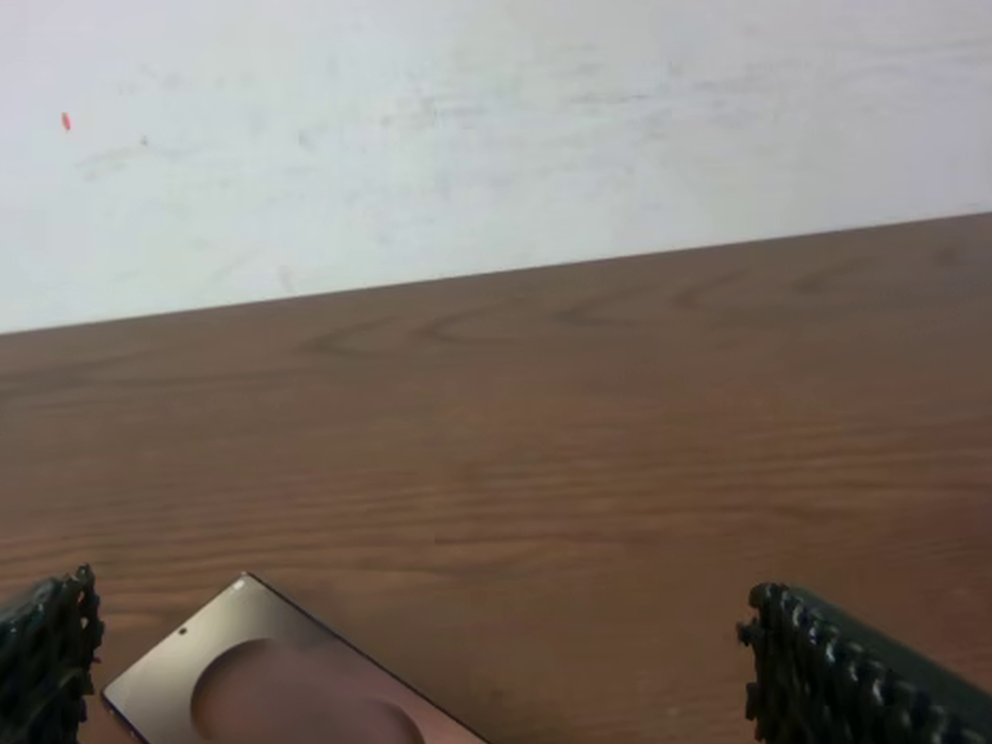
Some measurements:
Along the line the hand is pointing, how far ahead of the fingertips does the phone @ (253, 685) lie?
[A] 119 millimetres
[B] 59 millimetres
[A]
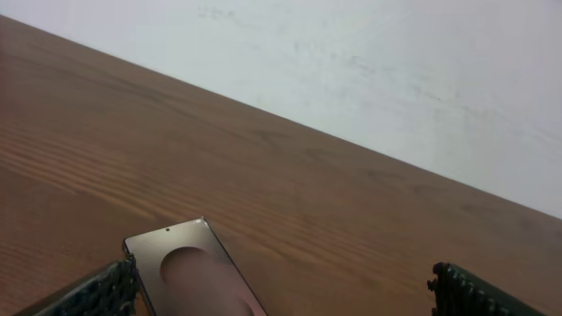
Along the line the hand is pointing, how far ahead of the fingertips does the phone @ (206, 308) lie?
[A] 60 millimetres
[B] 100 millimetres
[B]
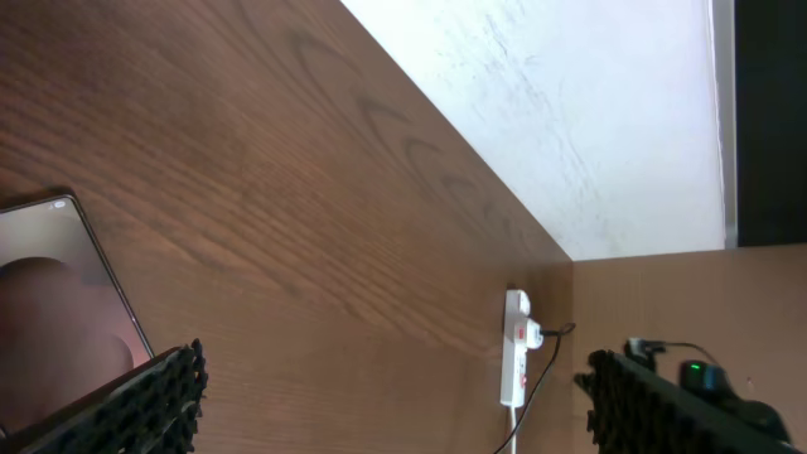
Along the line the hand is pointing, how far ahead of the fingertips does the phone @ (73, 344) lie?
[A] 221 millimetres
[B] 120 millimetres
[B]
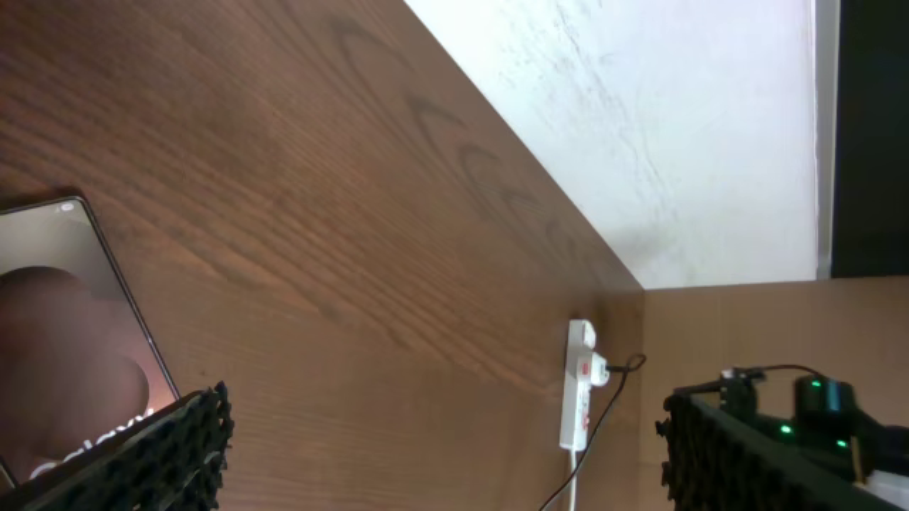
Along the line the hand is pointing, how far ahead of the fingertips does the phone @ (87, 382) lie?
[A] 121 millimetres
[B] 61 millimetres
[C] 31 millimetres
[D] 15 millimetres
[A]
